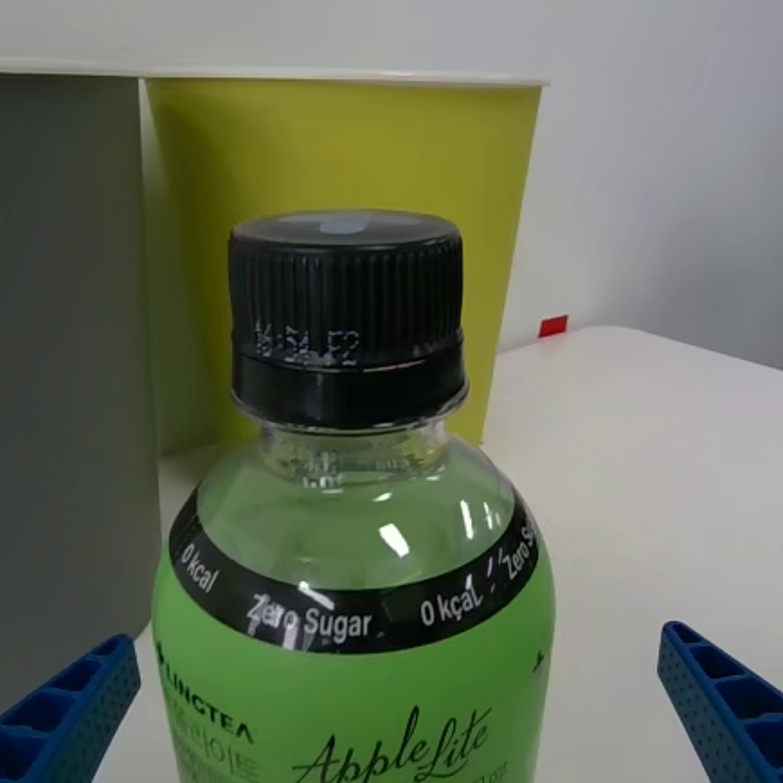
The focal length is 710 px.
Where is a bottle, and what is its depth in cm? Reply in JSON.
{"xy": [355, 679], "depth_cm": 8.5}
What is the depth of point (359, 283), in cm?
8.0
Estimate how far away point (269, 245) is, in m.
0.081
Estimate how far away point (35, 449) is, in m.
0.242
